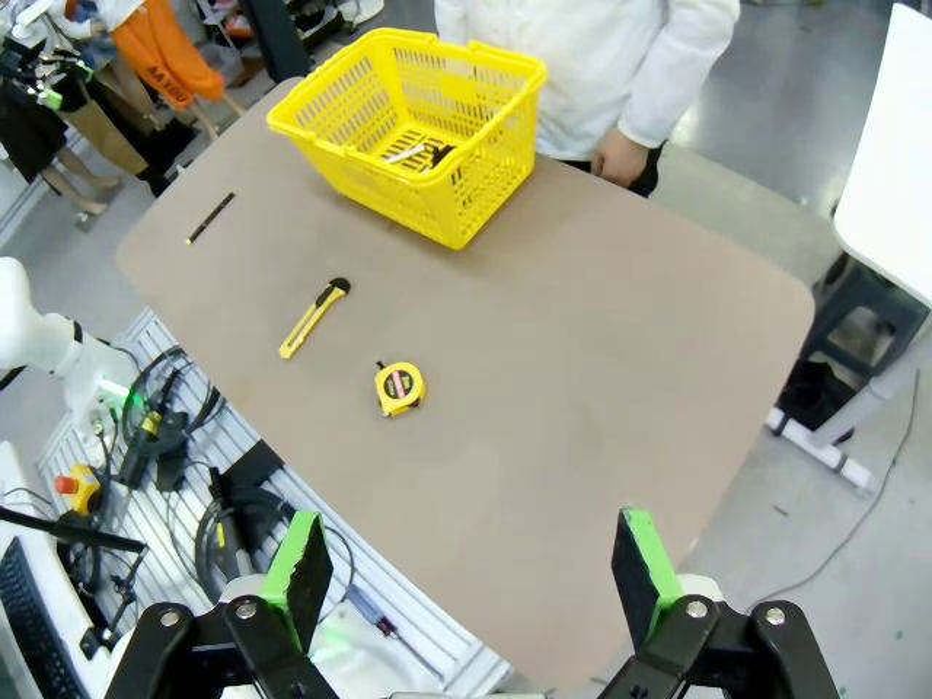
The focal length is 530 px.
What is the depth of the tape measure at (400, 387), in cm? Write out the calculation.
Real size ≈ 6.4 cm
Edges: (400, 363), (400, 414)
Size in pixels = 414 - 363 = 51 px
Distance = focal length · real size / size in pixels = 530 · 6.4 / 51 = 66.5 cm
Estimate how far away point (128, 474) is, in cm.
83.8
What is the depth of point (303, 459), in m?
0.654
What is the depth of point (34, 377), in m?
2.215
